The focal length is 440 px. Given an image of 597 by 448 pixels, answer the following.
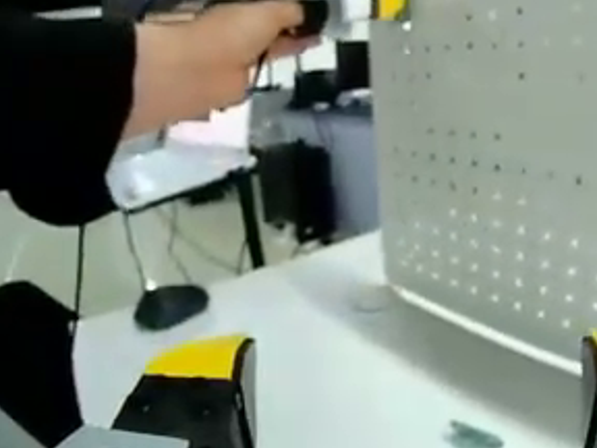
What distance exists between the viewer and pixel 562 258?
303 mm

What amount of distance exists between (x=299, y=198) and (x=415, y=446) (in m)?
2.421

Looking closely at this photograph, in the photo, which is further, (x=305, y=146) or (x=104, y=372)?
(x=305, y=146)

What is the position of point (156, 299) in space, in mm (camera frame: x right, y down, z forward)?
(-173, 95, 508)

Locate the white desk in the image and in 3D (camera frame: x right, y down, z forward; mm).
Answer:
(316,339), at (14, 122, 456)

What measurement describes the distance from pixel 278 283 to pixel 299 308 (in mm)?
75

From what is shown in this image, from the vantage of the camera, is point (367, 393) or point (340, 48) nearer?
point (367, 393)

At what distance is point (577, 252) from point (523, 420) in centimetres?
14.2

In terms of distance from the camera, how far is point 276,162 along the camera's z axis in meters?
2.740

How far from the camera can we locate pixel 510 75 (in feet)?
0.972

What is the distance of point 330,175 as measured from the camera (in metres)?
2.722

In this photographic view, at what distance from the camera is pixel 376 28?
419 mm

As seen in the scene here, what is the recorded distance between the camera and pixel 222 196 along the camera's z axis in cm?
378.4

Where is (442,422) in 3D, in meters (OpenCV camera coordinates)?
(0.102, 0.163, 0.313)

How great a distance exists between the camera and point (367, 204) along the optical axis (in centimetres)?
254.2

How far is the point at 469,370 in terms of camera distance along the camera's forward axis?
36.4cm

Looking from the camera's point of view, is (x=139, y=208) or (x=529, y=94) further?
(x=139, y=208)

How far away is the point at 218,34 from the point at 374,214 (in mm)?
2323
